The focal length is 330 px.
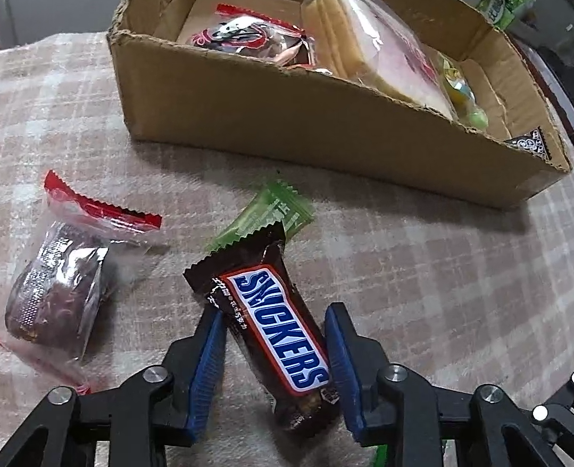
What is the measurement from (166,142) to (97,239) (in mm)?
63

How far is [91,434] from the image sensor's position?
0.061 metres

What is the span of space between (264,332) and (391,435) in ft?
0.189

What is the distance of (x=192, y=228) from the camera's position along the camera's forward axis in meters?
0.135

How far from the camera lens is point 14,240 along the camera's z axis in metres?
0.108

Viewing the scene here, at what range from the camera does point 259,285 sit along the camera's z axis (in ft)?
0.380

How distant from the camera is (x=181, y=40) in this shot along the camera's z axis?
6.54 inches

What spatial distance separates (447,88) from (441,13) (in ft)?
0.283

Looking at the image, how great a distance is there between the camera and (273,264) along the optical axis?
12.1cm

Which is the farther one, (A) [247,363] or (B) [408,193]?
(B) [408,193]

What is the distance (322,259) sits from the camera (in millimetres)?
147

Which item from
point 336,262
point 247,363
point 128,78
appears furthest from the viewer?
point 336,262

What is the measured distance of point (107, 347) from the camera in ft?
0.354

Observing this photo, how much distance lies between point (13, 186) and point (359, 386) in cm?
16.5

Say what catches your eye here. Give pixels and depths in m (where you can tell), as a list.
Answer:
- pale green candy (268, 215)
- cardboard box (335, 135): 0.132 m
- dark snack (61, 295): 0.085 m

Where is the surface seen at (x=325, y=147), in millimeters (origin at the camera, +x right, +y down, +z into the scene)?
(17, -38, 142)

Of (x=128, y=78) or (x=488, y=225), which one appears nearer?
(x=128, y=78)

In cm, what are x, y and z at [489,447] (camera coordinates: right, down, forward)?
(4.4, 4.6, 4.9)
